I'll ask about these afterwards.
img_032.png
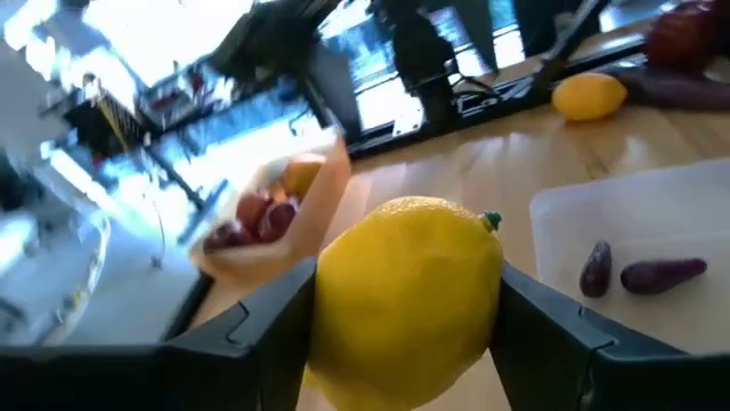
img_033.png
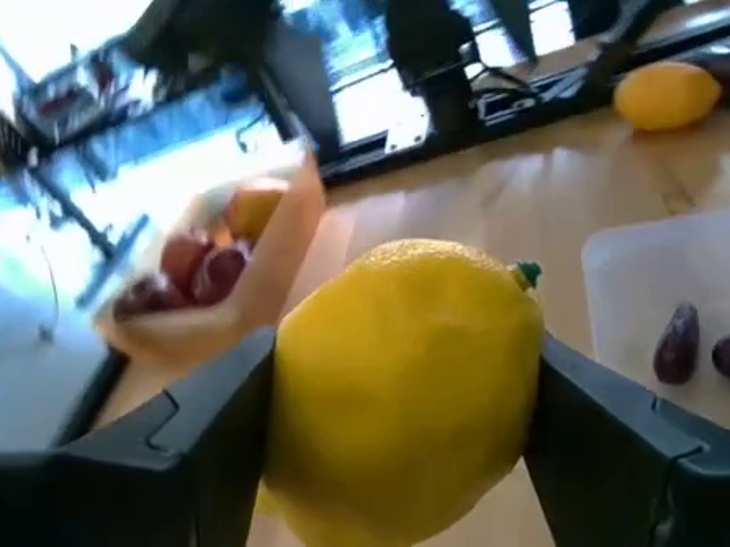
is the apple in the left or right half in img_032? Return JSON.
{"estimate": "left"}
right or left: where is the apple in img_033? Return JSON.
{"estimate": "left"}
